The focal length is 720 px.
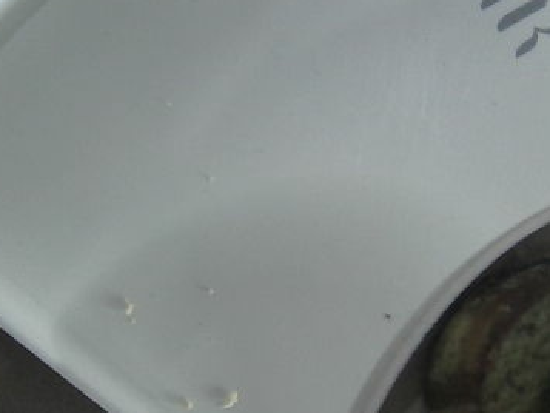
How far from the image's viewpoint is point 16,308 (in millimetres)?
197

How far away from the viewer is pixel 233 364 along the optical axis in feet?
0.741

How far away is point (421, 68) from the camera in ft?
0.818

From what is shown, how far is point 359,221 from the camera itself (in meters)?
0.242

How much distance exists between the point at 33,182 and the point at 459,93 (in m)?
0.146

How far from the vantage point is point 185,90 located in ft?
0.716

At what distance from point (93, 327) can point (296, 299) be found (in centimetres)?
6.6

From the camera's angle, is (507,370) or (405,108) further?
(405,108)

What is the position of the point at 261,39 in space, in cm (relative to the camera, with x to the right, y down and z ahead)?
(-0.4, -5.1, 22.7)

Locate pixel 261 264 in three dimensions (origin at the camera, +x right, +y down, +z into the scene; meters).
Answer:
(-0.004, 0.018, 0.228)

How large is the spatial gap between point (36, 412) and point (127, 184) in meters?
0.072

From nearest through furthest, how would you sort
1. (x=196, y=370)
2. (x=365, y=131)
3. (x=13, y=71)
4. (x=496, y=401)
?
(x=496, y=401) → (x=13, y=71) → (x=196, y=370) → (x=365, y=131)

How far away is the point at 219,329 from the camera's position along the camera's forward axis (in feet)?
0.734

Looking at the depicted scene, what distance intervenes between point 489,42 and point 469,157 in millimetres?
41

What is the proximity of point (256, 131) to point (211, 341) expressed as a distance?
6.7 cm

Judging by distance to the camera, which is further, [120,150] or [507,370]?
[120,150]

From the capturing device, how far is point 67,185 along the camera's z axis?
0.673 ft

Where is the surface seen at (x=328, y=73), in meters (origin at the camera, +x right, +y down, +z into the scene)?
(0.017, -0.043, 0.236)

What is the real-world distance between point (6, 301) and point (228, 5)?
0.109m

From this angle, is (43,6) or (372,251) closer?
(43,6)

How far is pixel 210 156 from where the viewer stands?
221 mm

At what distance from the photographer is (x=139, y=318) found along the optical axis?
214 millimetres

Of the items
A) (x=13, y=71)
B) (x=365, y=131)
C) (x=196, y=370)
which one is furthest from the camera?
(x=365, y=131)
